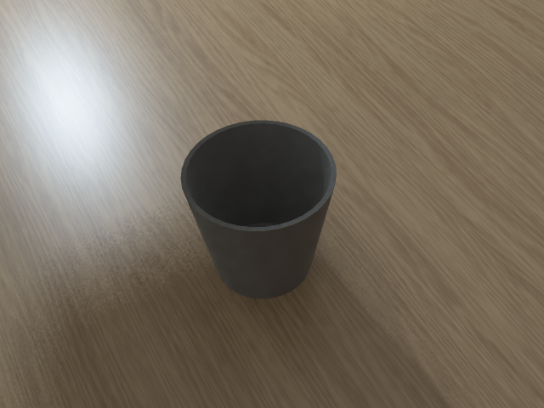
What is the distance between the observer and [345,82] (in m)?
0.621

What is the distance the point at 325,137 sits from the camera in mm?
577

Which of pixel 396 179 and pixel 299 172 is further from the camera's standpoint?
pixel 396 179

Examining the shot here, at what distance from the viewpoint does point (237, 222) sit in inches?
19.99

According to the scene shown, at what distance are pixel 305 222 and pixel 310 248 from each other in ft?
0.134

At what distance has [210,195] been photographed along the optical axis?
0.476 metres

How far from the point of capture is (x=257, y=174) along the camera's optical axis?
490mm

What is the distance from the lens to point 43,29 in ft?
2.249

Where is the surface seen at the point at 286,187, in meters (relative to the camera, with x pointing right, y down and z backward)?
(0.010, -0.011, -0.491)

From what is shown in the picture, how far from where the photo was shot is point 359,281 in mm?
484

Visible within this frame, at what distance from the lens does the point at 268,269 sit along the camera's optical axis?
444 mm

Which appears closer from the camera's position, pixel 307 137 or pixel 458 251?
pixel 307 137

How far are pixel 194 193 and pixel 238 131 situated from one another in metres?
0.050

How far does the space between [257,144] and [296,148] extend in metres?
0.025

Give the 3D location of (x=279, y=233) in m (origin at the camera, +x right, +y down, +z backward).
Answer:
(0.004, 0.016, -0.412)

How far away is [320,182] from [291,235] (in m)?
0.055

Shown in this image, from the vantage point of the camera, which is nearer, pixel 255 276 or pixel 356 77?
pixel 255 276
